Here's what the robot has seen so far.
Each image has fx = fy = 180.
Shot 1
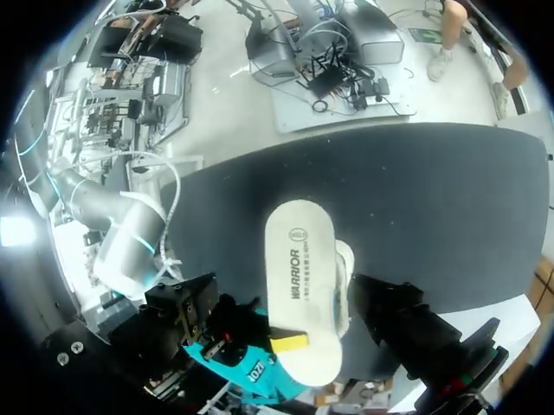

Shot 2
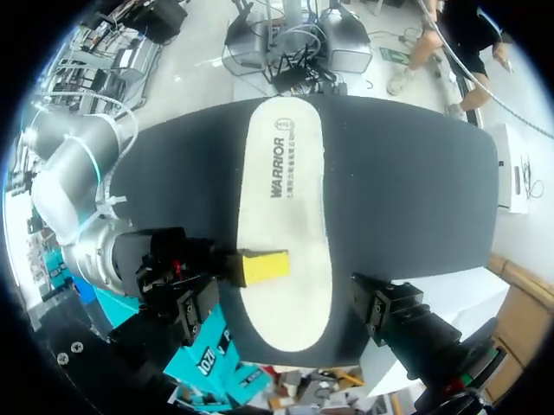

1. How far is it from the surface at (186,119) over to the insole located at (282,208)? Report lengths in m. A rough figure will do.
It's about 0.33 m.
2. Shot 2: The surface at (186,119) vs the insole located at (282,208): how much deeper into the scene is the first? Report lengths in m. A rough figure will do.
About 0.17 m further away.
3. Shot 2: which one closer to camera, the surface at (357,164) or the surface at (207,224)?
Going with the surface at (357,164).
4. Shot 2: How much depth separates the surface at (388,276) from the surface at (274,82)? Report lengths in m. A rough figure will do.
0.51 m more distance.
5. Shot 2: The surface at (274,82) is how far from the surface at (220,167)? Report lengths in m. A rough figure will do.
I'd say 0.82 m.
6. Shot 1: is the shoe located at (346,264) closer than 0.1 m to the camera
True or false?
false
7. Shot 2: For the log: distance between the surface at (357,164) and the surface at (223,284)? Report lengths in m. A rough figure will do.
Looks like 0.37 m.
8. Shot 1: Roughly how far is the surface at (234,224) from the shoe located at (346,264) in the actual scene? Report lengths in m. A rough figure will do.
0.25 m or so.
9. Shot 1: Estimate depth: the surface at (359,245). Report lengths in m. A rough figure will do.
It's 0.29 m away.
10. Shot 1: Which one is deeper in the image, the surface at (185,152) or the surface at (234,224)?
The surface at (185,152), I'd say.
